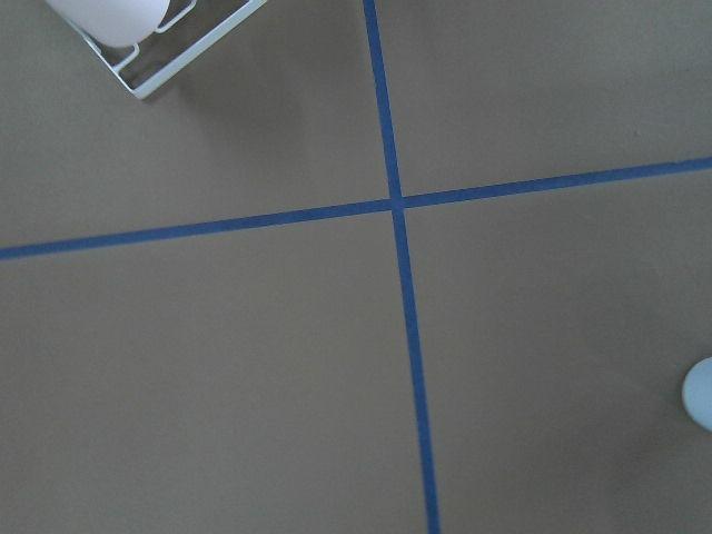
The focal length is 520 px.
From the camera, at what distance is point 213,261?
16.80 inches

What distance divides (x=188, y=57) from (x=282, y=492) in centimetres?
36.7

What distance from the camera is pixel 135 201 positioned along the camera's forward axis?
1.415ft

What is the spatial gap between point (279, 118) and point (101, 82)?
156 mm

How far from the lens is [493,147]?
1.411ft

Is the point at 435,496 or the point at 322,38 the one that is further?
the point at 322,38

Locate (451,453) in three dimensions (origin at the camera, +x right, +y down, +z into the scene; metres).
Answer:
(0.075, 0.146, 0.412)

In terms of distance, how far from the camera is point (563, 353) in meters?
0.416

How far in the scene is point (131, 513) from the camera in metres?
0.412

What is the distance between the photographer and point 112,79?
0.440m

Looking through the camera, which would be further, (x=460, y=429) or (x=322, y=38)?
(x=322, y=38)

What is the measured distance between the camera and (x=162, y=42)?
1.431 ft

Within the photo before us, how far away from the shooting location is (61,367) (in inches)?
16.62

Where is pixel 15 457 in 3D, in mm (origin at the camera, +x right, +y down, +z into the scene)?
(-277, 152, 417)

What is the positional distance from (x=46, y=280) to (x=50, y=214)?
5.6 cm

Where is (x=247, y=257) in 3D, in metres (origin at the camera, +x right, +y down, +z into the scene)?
(-0.090, -0.010, 0.426)

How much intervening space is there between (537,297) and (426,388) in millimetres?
117

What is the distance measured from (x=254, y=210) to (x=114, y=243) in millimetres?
119

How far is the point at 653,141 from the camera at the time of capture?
0.428m

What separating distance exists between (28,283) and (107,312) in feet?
0.235
